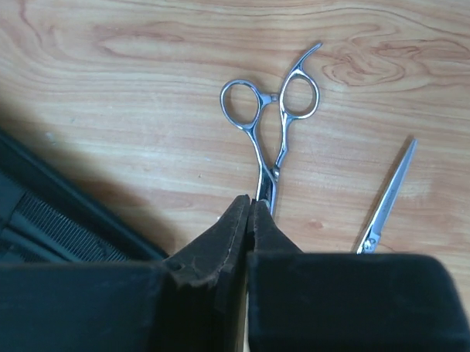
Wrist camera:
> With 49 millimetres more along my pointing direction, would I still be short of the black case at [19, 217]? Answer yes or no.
no
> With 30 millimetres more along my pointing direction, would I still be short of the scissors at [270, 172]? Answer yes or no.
yes
